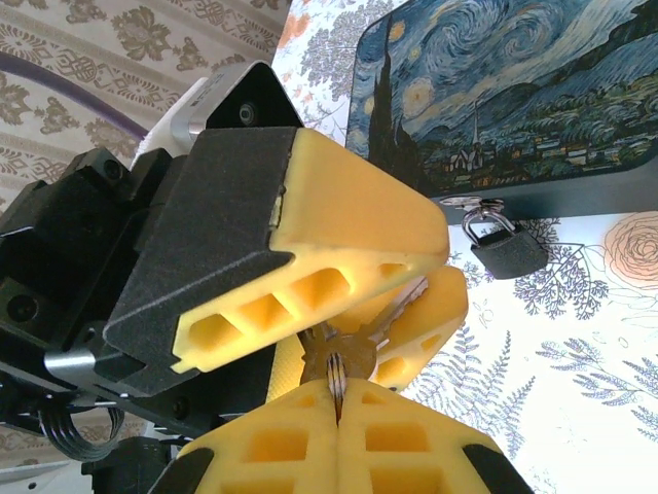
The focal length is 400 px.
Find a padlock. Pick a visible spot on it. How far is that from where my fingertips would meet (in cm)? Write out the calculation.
Where the fingertips would meet: pixel (337, 399), depth ≈ 9.3 cm
Padlock: pixel (510, 252), depth ≈ 22.1 cm
Forward = object depth - fingertip depth = 22.1 - 9.3 = 12.8 cm
Right of the fingertips ≈ 9.7 cm
Down from the fingertips ≈ -3.2 cm
Total distance = √(forward² + right² + down²) = √(12.8² + 9.7² + (-3.2)²) = 16.4 cm
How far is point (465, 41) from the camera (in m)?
0.205
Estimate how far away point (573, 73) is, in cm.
16.0
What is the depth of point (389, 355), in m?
0.105
